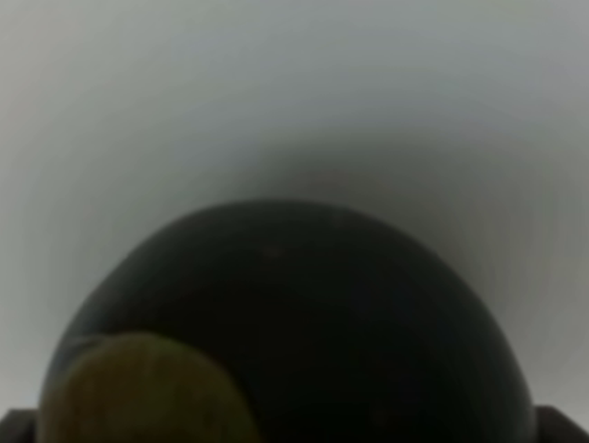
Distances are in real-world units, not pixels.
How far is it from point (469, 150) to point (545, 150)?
1.1 centimetres

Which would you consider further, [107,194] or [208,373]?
[107,194]

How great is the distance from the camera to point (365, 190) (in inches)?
5.11

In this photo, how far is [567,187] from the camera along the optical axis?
130 millimetres

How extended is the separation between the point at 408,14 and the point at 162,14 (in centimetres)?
3.5

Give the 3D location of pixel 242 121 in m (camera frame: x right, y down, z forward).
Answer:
(-0.008, -0.015, 0.125)

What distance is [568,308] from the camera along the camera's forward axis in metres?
0.137

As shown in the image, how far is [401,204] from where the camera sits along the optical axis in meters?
0.131

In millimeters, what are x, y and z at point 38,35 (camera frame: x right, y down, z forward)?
(-37, -27, 120)

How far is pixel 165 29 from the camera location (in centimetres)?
12.0

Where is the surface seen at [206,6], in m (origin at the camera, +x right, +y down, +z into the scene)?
(-0.013, -0.031, 0.119)

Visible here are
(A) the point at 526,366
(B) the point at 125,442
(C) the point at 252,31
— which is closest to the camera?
(B) the point at 125,442

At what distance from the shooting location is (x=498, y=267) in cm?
13.5

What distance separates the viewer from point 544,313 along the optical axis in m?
0.138

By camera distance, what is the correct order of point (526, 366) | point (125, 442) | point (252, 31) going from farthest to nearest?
point (526, 366)
point (252, 31)
point (125, 442)

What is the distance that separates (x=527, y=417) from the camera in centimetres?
10.7

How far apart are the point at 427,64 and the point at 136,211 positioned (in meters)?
0.050

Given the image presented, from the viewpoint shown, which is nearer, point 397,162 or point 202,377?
point 202,377

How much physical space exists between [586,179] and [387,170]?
0.098ft

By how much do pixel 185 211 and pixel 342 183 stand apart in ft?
0.082

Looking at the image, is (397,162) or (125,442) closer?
(125,442)

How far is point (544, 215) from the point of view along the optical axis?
0.432ft

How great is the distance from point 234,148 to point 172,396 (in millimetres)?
52
